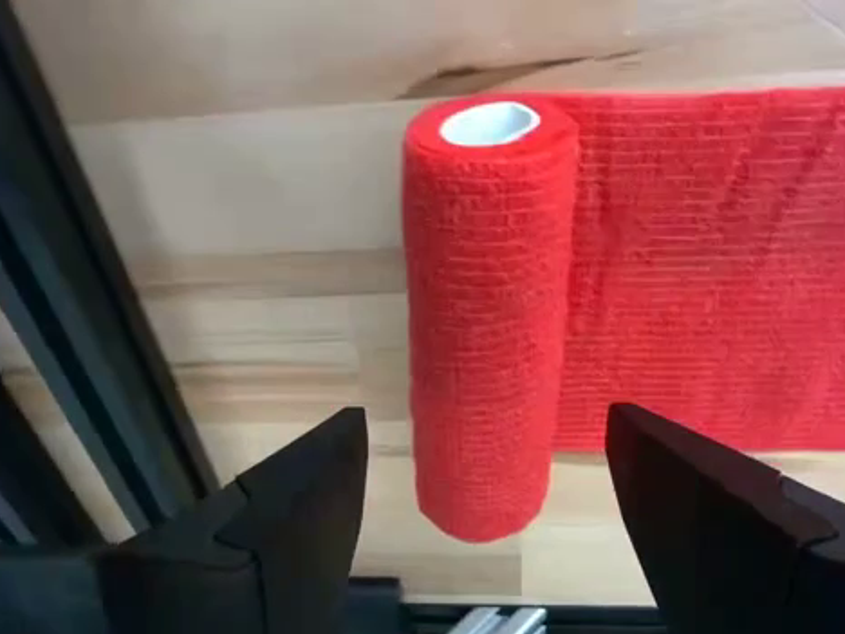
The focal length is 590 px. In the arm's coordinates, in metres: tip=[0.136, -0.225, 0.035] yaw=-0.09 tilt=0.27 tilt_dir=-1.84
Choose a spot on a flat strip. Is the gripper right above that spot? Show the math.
Flat strip: pixel (761, 271)
Spot straight below the gripper: (492, 397)
Error right in the picture ≈ 0.066 m
Error up in the picture ≈ 0.008 m
Picture right, in the arm's axes = (cos(yaw), sin(yaw)) = (cos(-0.09), sin(-0.09)) = (0.996, -0.090)
Picture up, in the arm's axes = (-sin(yaw), cos(yaw)) = (0.090, 0.996)
Move = error right · picture right + error up · picture up = 0.066 · (0.996, -0.090) + 0.008 · (0.090, 0.996) = (0.066, 0.002) m
Goal = tip + move = (0.136, -0.225) + (0.066, 0.002) = (0.202, -0.223) m
Length of the move = √(0.066² + 0.002²) = 0.066 m
Lined up (within 0.02 m)? 0.066 ≥ 0.02, so no
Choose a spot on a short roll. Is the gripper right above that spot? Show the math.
Short roll: pixel (481, 307)
Spot straight below the gripper: (492, 397)
Error right in the picture ≈ -0.004 m
Error up in the picture ≈ 0.021 m
Picture right, in the arm's axes = (cos(yaw), sin(yaw)) = (cos(-0.09), sin(-0.09)) = (0.996, -0.090)
Picture up, in the arm's axes = (-sin(yaw), cos(yaw)) = (0.090, 0.996)
Move = error right · picture right + error up · picture up = -0.004 · (0.996, -0.090) + 0.021 · (0.090, 0.996) = (-0.002, 0.021) m
Goal = tip + move = (0.136, -0.225) + (-0.002, 0.021) = (0.134, -0.204) m
Length of the move = √((-0.002)² + 0.021²) = 0.021 m
Lined up (within 0.02 m)? 0.021 ≥ 0.02, so no
